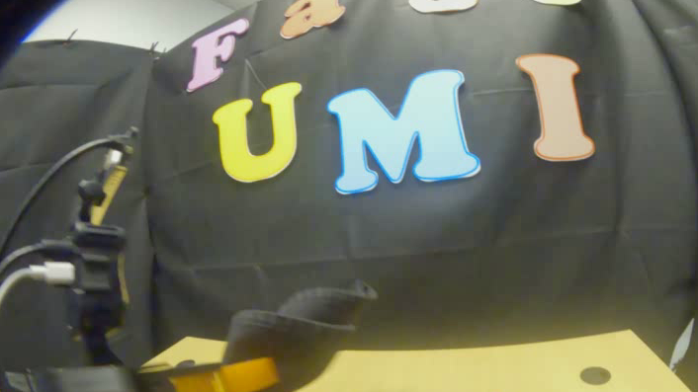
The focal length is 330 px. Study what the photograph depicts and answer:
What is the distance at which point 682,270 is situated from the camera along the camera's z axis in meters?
0.462

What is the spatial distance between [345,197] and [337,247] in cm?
16.7

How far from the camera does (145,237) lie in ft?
4.467

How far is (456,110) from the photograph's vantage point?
2.653 feet

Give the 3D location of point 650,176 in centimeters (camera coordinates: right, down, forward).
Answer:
(73.6, -11.5, 54.1)

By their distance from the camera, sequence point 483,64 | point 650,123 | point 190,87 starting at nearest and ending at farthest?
point 650,123, point 483,64, point 190,87

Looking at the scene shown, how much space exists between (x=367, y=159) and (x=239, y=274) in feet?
2.179

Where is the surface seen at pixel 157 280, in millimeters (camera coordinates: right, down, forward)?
(-1016, 416, 1390)

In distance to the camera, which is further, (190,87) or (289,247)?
(190,87)

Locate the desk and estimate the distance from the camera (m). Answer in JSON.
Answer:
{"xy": [529, 363], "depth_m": 0.444}

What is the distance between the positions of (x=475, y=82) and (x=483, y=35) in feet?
0.681

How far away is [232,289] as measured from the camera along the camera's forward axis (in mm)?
1126

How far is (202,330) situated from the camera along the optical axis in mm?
1217

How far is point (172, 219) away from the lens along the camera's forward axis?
1332 millimetres

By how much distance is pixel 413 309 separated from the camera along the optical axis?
2.662 feet

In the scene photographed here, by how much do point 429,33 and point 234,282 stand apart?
118.9cm

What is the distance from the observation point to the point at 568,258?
2.108ft

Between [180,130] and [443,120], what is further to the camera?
[180,130]
